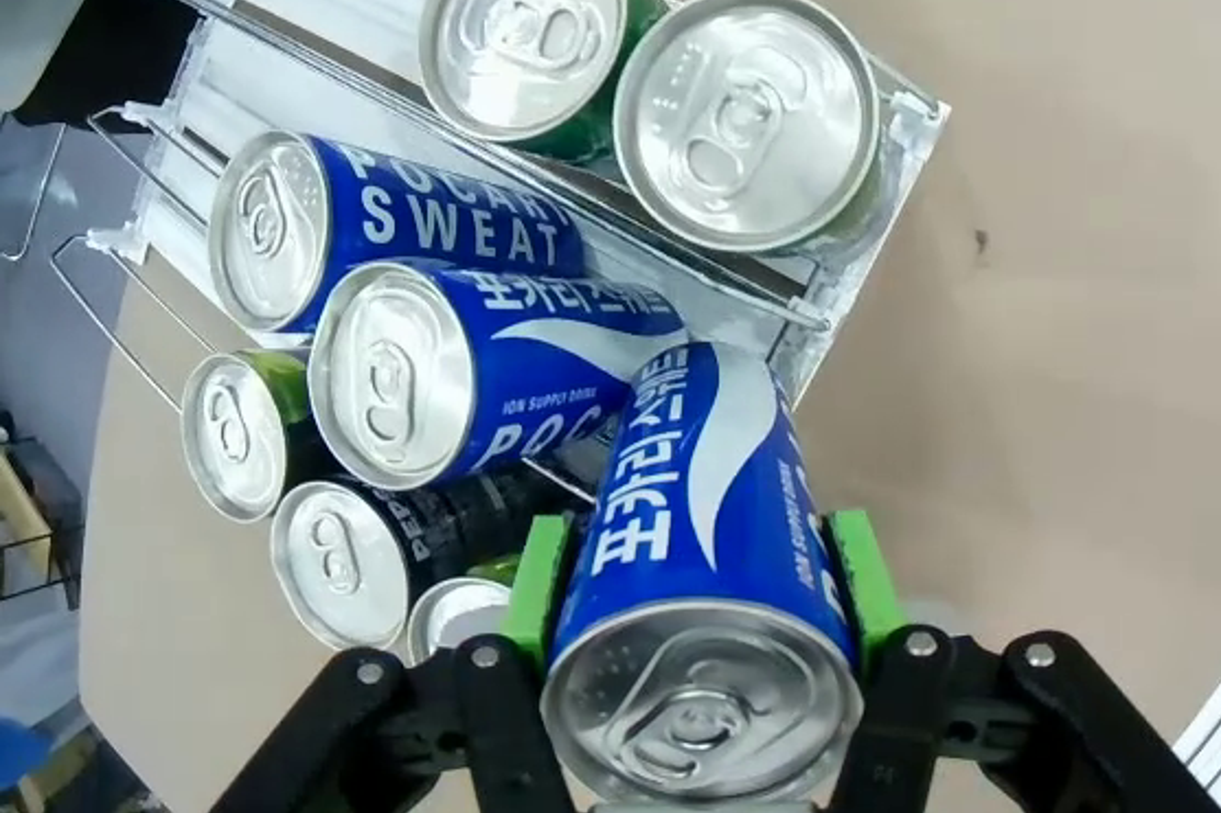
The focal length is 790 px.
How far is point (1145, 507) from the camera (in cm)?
26.0
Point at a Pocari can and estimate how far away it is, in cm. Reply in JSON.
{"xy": [704, 649], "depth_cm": 10.4}
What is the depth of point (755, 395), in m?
0.172
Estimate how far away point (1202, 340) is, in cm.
25.3
